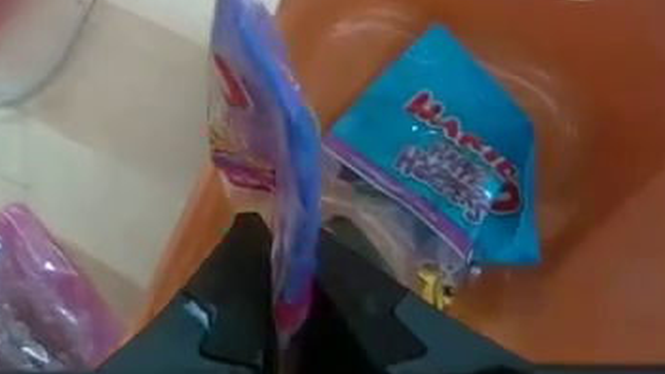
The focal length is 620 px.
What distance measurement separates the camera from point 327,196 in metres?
0.177

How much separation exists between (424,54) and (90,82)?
0.100 m

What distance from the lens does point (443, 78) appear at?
176mm

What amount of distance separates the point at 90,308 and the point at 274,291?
0.117 m

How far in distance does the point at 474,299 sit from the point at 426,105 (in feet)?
0.178

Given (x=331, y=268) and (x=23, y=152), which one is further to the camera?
(x=23, y=152)

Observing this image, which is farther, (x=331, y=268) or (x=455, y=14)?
(x=455, y=14)

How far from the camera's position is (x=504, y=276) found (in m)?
0.179

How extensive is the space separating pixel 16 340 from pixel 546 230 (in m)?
0.153

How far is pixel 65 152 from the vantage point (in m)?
0.180

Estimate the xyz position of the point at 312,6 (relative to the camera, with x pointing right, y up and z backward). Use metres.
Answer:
(-0.005, 0.047, -0.159)

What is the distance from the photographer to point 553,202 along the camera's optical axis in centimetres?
18.3

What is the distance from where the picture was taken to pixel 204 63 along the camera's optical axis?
7.28 inches

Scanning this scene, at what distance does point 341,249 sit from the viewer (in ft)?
0.299

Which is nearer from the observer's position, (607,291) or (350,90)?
(607,291)

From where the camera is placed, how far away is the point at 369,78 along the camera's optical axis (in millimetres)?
181

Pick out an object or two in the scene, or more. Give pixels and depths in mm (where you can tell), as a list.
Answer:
- blue candy [443,162]: 175 mm
- purple candy [259,143]

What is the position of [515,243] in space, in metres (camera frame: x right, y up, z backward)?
(0.047, -0.015, -0.174)
